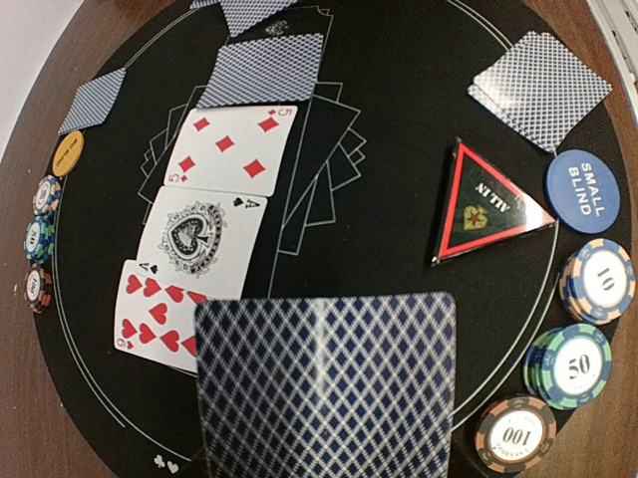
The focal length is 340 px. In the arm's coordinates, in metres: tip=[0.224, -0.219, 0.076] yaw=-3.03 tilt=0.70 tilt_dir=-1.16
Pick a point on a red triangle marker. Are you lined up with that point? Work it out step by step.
Red triangle marker: pixel (488, 209)
Spot straight below the gripper: (363, 389)
Error right in the picture ~ 0.064 m
Error up in the picture ~ 0.083 m
Picture right, in the arm's axes = (cos(yaw), sin(yaw)) = (cos(-3.03), sin(-3.03)) = (-0.994, -0.111)
Picture up, in the arm's axes = (-sin(yaw), cos(yaw)) = (0.111, -0.994)
Move = error right * picture right + error up * picture up = 0.064 * (-0.994, -0.111) + 0.083 * (0.111, -0.994) = (-0.054, -0.090) m
New position = tip + move = (0.224, -0.219) + (-0.054, -0.090) = (0.170, -0.309) m
Length of the move = sqrt((-0.054)**2 + (-0.090)**2) = 0.105 m
Lined up (within 0.02 m)? 0.105 >= 0.02, so no
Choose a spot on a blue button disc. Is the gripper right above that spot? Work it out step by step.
Blue button disc: pixel (581, 186)
Spot straight below the gripper: (363, 389)
Error right in the picture ~ 0.123 m
Error up in the picture ~ 0.097 m
Picture right, in the arm's axes = (cos(yaw), sin(yaw)) = (cos(-3.03), sin(-3.03)) = (-0.994, -0.111)
Picture up, in the arm's axes = (-sin(yaw), cos(yaw)) = (0.111, -0.994)
Move = error right * picture right + error up * picture up = 0.123 * (-0.994, -0.111) + 0.097 * (0.111, -0.994) = (-0.111, -0.110) m
New position = tip + move = (0.224, -0.219) + (-0.111, -0.110) = (0.113, -0.329) m
Length of the move = sqrt((-0.111)**2 + (-0.110)**2) = 0.156 m
Lined up (within 0.02 m)? 0.156 >= 0.02, so no
